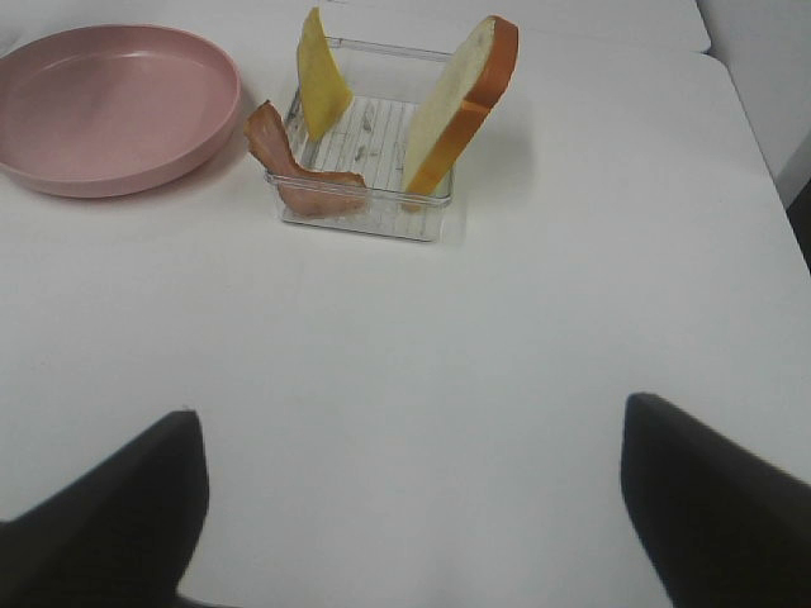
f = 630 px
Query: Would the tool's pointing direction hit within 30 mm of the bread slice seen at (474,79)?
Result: no
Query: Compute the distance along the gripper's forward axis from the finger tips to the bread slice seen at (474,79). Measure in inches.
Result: 13
